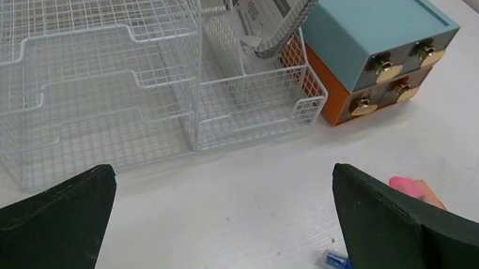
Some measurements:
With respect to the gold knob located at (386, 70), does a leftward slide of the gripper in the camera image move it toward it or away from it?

away from it

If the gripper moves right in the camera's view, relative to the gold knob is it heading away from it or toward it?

toward it

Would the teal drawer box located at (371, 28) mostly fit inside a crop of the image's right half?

yes

